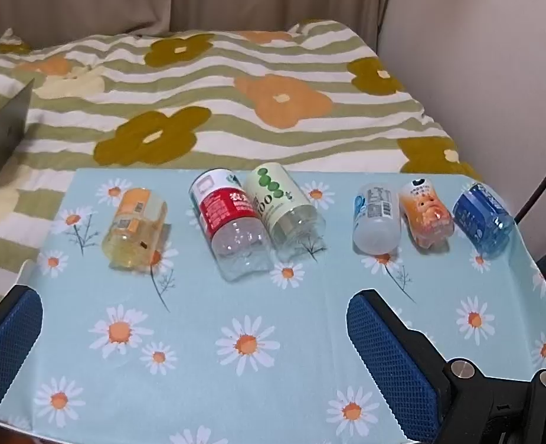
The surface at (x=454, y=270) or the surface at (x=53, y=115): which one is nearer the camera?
the surface at (x=454, y=270)
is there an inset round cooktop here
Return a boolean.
false
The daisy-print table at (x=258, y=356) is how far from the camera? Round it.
roughly 36 centimeters
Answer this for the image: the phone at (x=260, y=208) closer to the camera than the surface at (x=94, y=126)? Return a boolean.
This photo doesn't show any phone.
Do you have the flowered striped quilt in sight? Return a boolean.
true
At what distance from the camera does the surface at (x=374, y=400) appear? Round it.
roughly 33 centimeters
